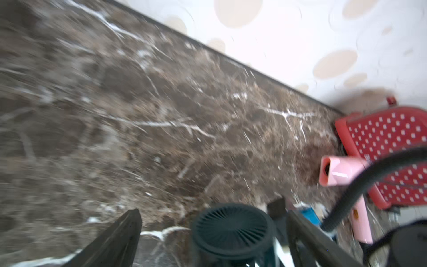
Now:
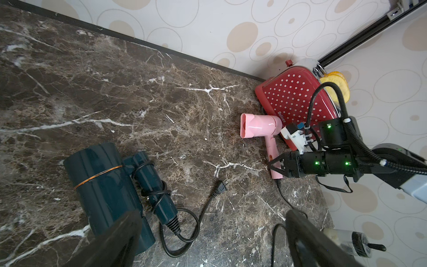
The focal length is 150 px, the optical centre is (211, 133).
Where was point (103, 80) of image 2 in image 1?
[198, 89]
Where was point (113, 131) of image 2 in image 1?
[199, 139]
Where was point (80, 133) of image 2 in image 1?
[174, 135]
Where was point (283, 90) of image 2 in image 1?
[380, 131]
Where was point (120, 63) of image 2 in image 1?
[213, 76]
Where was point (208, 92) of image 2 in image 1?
[285, 117]
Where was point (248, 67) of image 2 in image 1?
[328, 96]
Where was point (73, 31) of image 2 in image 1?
[183, 44]
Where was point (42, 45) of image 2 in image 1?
[161, 54]
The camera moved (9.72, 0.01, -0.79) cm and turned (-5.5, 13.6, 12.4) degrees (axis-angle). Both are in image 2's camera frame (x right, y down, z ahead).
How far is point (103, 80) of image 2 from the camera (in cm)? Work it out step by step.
In image 1: (198, 89)
Lens distortion: small
Corrected for the turn = (198, 89) rotated by (5.5, -13.6, -12.4) degrees = (148, 78)
Shift in x = 148 − 103 = 45 px
Pixels from centre = 148 − 211 = -63 px
Depth = (focal length × move right − pixels from centre × move ahead) / shift = (150 × 9.72 − (-63) × (-0.79)) / 45 = (1458 − 49.77) / 45 = 1408.23 / 45 = 31.3 cm
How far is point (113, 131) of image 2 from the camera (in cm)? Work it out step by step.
In image 1: (199, 139)
Lens distortion: small
Corrected for the turn = (199, 139) rotated by (5.5, -13.6, -12.4) degrees = (162, 131)
Shift in x = 162 − 113 = 49 px
Pixels from centre = 162 − 211 = -49 px
Depth = (focal length × move right − pixels from centre × move ahead) / shift = (150 × 9.72 − (-49) × (-0.79)) / 49 = (1458 − 38.71) / 49 = 1419.29 / 49 = 29.0 cm
